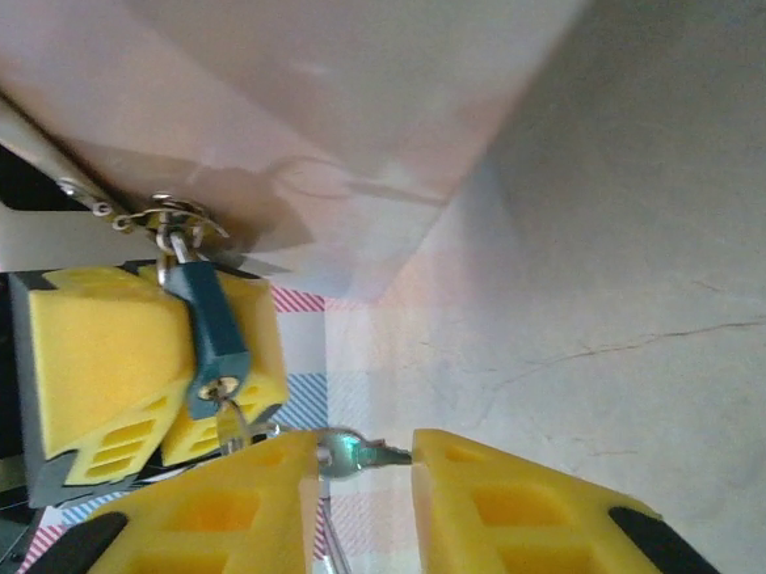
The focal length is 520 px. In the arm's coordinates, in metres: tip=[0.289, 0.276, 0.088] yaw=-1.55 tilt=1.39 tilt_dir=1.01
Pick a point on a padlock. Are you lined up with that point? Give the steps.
Padlock: at (210, 325)
Where the gripper would land if it went straight down: (731, 430)
Error right in the image ≈ -0.009 m
Error up in the image ≈ 0.024 m
Image right, in the arm's axes = (cos(yaw), sin(yaw)) = (cos(-1.55), sin(-1.55)) = (0.021, -1.000)
Image up, in the arm's axes = (-sin(yaw), cos(yaw)) = (1.000, 0.021)
Move = error right × image right + error up × image up = -0.009 × (0.021, -1.000) + 0.024 × (1.000, 0.021) = (0.024, 0.010) m
New position = tip + move = (0.289, 0.276) + (0.024, 0.010) = (0.313, 0.286) m
Length of the move = √(0.024² + 0.010²) = 0.026 m
Lined up (within 0.02 m)? 0.026 ≥ 0.02, so no
